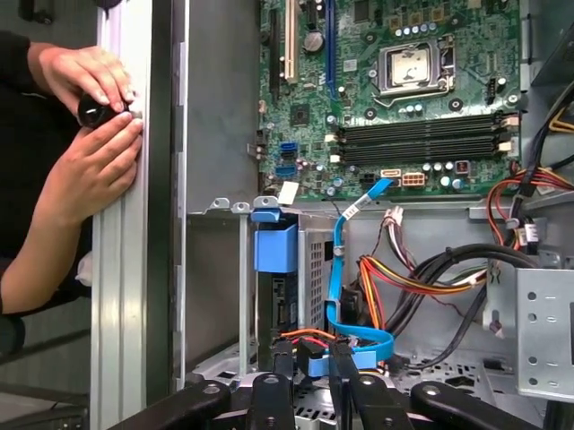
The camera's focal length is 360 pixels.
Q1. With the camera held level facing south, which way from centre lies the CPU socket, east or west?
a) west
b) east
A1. a) west

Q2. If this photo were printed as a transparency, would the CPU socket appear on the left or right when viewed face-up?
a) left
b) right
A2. b) right

